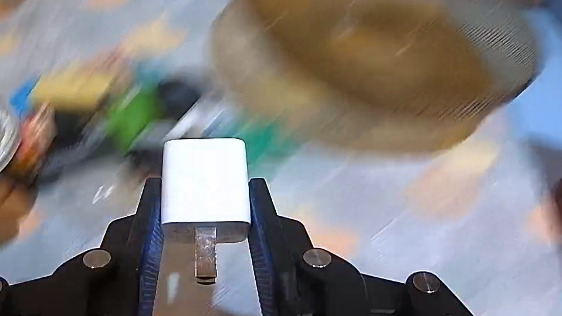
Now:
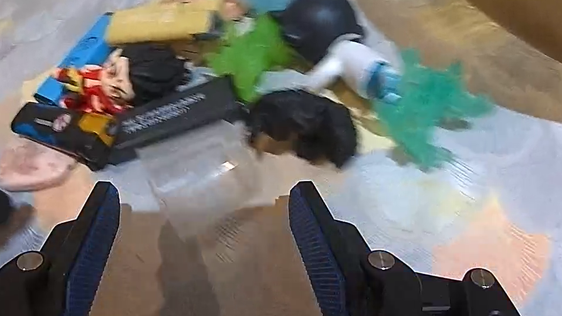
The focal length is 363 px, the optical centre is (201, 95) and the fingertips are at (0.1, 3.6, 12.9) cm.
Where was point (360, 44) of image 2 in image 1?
[216, 103]
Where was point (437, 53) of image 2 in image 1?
[273, 109]
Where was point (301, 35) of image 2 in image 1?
[171, 99]
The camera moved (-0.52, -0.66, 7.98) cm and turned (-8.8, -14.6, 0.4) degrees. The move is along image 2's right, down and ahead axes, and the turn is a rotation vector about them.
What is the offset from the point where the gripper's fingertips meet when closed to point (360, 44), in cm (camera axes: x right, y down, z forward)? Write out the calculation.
Same point in image 1: (216, 103)
Lens distortion: too large to triangulate
Depth by eye ≈ 14.9 cm
Right of the camera ≈ 7.1 cm
Down from the camera ≈ -2.3 cm
Offset = (right, down, depth) - fingertips = (7.1, -2.3, 14.9) - (0.1, 3.6, 12.9) = (7.0, -5.9, 2.0) cm
Is that point where the fingertips would close? no
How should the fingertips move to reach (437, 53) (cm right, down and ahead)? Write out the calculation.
Same point in image 1: (273, 109)
Lens distortion: too large to triangulate
Depth by eye ≈ 15.6 cm
Right of the camera ≈ 12.0 cm
Down from the camera ≈ -2.2 cm
Offset = (right, down, depth) - fingertips = (12.0, -2.2, 15.6) - (0.1, 3.6, 12.9) = (11.9, -5.8, 2.7) cm
Is that point where the fingertips would close? no
